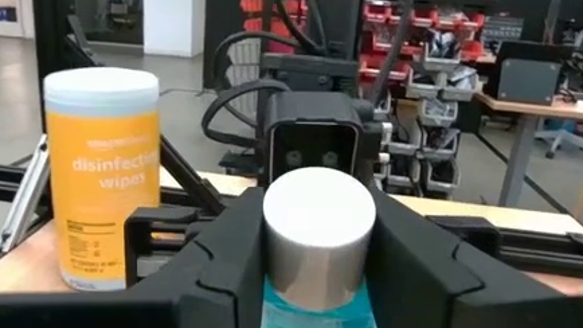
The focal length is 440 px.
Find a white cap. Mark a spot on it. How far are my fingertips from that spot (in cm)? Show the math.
Where the fingertips would meet: at (310, 203), depth: about 10.9 cm
White cap: at (317, 202), depth: about 8.5 cm
Forward = object depth - fingertip depth = 8.5 - 10.9 = -2.4 cm
Right of the fingertips: about -0.1 cm
Down from the fingertips: about -0.4 cm
Distance = sqrt(forward^2 + right^2 + down^2) = sqrt((-2.4)^2 + (-0.1)^2 + (-0.4)^2) = 2.4 cm
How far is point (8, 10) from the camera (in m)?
4.984
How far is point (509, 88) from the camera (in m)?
1.942
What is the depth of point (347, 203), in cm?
8.5
